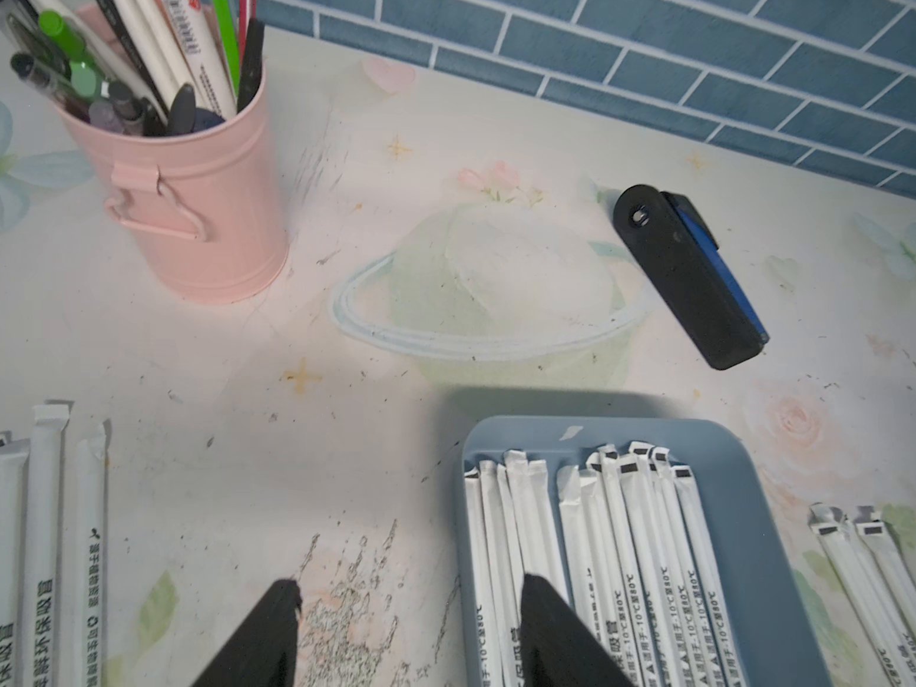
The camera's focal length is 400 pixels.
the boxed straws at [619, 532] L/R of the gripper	right
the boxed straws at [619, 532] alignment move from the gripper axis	0.130 m right, 0.109 m down
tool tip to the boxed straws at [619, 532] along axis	0.108 m
